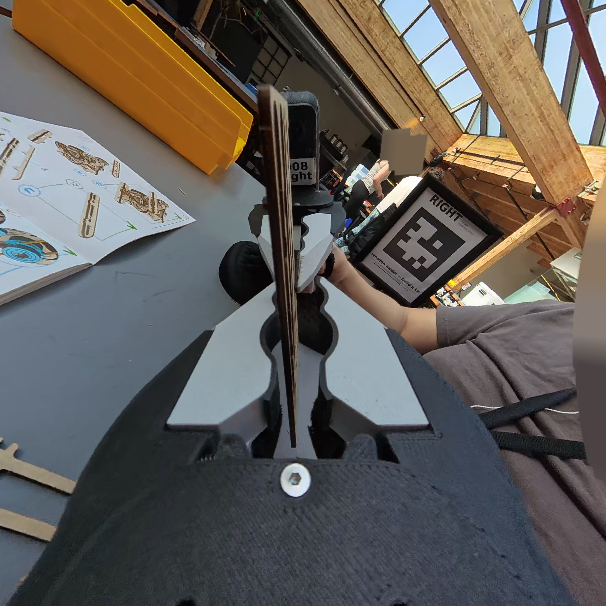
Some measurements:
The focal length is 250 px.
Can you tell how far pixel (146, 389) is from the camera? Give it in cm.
around 7.3 centimetres
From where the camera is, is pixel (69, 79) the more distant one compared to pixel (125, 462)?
yes
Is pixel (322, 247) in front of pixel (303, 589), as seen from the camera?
no
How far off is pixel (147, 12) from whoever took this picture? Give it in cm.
around 271.2 centimetres
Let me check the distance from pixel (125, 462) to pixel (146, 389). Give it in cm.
around 2.0 centimetres
